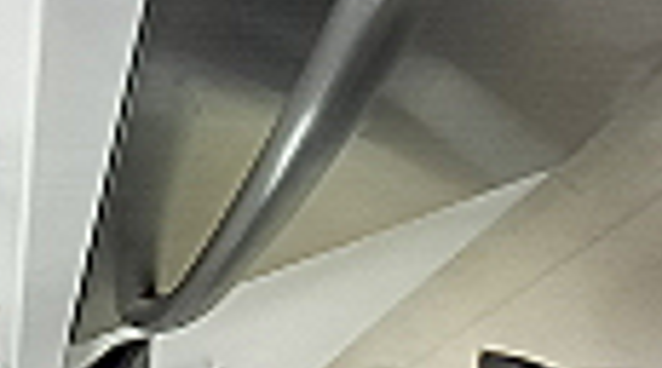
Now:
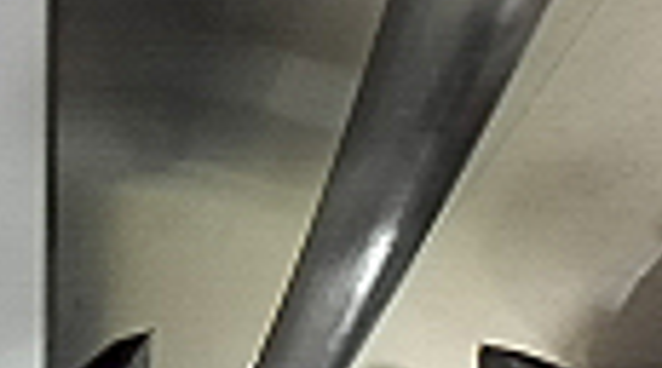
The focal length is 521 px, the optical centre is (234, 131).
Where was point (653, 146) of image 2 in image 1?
out of view
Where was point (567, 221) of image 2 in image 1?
out of view
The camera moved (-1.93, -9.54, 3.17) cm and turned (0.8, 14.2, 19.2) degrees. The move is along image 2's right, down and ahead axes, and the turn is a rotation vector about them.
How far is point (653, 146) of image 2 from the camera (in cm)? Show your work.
Same point in image 1: out of view, so can't triangulate
Depth ≈ 71.5 cm
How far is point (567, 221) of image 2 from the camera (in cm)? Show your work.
Same point in image 1: out of view, so can't triangulate
Depth ≈ 81.7 cm
